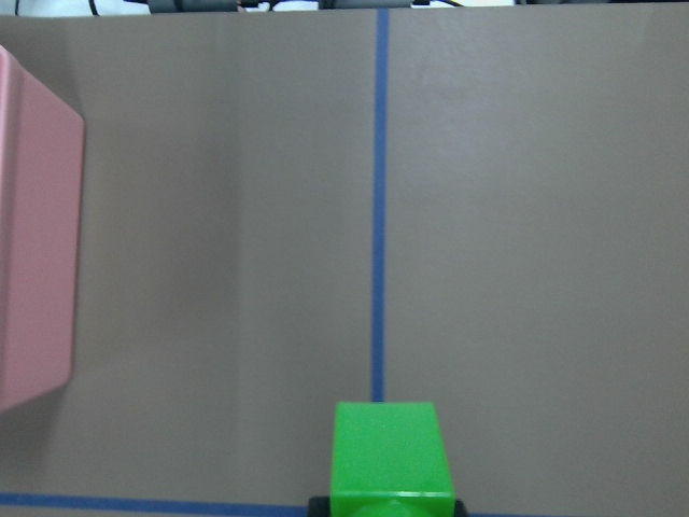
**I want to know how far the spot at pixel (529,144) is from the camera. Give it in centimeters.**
39.7

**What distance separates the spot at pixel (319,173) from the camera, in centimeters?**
40.4

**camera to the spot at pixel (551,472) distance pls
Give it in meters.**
0.374

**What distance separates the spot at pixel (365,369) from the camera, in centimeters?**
38.8

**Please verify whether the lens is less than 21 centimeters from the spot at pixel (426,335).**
No.

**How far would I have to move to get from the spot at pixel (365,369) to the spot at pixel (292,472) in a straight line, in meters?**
0.096

